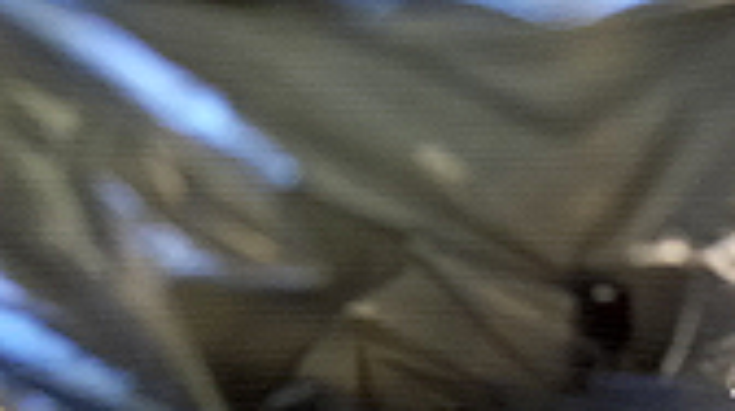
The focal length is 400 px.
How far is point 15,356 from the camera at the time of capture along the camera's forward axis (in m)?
0.123

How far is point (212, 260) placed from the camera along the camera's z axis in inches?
5.04

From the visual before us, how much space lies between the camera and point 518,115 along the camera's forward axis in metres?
0.127

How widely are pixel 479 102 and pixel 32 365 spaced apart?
16.3 centimetres

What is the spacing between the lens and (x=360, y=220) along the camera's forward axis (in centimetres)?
13.0

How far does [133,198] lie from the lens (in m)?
0.127

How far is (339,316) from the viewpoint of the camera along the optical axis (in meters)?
0.131

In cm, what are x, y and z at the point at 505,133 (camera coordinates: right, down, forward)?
(4.4, -2.3, 12.8)

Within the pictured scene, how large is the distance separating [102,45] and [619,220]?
0.174 metres

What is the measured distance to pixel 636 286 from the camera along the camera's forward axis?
4.90 inches

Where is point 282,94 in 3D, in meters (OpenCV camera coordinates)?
(-0.031, -0.040, 0.142)

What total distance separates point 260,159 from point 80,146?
0.057 meters

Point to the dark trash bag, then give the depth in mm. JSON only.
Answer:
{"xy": [439, 207], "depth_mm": 129}

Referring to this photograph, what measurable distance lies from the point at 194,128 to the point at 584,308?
13.6cm

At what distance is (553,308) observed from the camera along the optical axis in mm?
126
